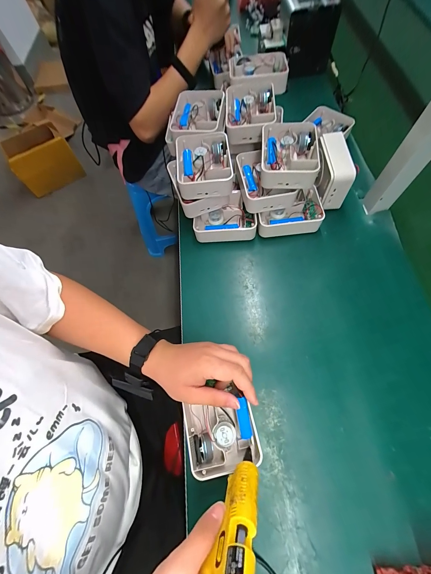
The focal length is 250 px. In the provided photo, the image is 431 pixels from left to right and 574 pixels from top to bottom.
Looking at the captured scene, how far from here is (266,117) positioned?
498 millimetres

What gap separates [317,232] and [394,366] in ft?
0.922

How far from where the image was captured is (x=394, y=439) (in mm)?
366

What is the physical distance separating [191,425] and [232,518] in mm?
127

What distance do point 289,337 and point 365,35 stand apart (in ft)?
2.682

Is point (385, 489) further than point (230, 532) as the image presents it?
Yes

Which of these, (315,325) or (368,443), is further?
(315,325)

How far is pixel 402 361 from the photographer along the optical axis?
1.315ft

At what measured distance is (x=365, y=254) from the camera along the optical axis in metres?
0.487

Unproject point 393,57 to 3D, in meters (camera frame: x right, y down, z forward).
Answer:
(0.491, -0.634, 0.678)

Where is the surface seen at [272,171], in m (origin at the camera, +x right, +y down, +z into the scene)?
(0.102, -0.205, 0.434)

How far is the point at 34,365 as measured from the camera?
11.00 inches

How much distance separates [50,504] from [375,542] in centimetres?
40.6

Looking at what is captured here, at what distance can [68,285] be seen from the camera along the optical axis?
40.9cm

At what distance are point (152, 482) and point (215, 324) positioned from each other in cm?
34.5

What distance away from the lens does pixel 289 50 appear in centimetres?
68.1

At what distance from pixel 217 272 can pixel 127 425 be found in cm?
32.7

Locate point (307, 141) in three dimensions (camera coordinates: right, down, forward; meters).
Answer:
(0.170, -0.269, 0.453)

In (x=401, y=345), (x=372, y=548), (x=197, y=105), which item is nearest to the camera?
(x=372, y=548)

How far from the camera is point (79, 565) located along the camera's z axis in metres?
0.307

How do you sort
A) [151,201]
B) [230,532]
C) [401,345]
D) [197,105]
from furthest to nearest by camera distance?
[151,201]
[197,105]
[401,345]
[230,532]

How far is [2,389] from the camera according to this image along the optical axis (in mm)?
234

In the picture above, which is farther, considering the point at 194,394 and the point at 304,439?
the point at 304,439
